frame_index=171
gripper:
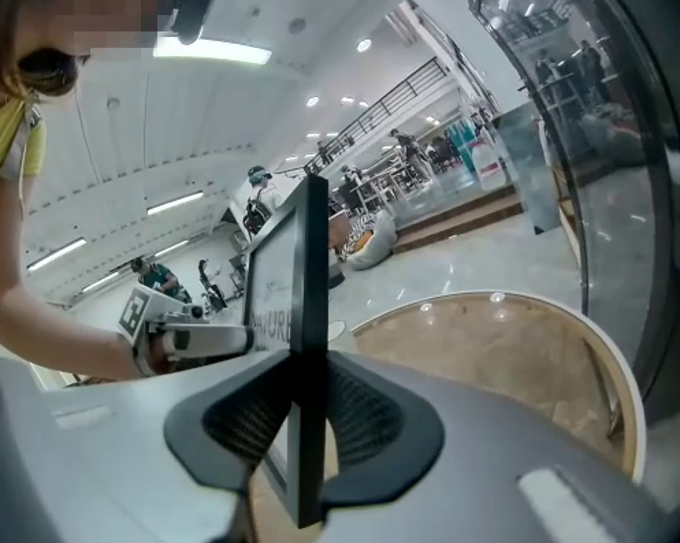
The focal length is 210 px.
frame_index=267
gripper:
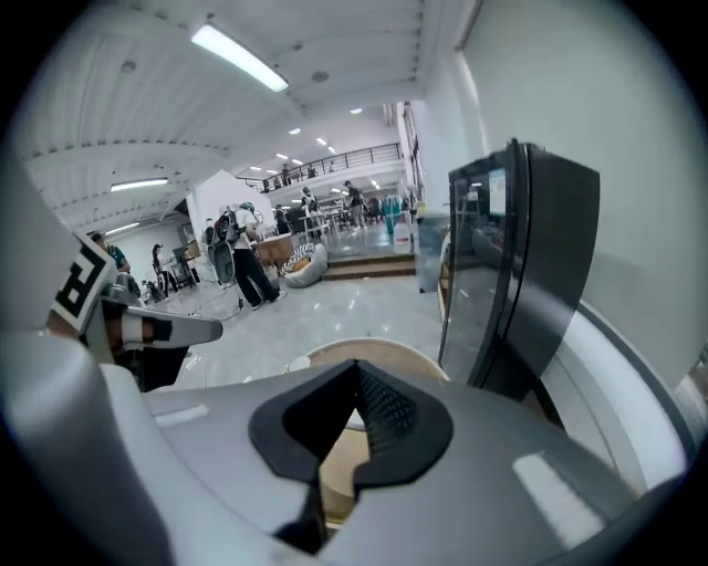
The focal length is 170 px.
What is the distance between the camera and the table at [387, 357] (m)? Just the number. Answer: 0.61
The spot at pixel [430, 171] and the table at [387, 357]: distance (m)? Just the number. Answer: 3.11
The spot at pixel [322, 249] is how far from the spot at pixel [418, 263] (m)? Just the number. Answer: 1.63
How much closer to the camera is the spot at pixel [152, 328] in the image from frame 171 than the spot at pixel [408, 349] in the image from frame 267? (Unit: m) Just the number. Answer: 0.41
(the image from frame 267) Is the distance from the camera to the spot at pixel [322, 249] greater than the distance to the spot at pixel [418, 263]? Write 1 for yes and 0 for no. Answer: 1
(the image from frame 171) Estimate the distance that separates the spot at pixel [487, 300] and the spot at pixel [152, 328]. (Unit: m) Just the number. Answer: 0.57
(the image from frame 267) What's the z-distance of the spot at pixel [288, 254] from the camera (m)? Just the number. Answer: 3.02
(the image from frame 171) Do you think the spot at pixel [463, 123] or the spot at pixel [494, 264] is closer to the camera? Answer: spot at pixel [494, 264]
